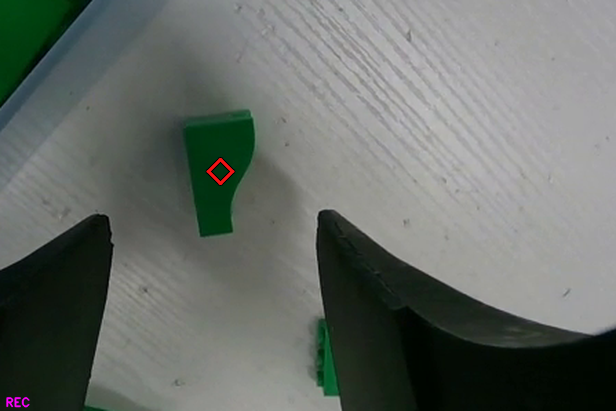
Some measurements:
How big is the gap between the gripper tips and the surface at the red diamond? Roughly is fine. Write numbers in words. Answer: Fifteen millimetres.
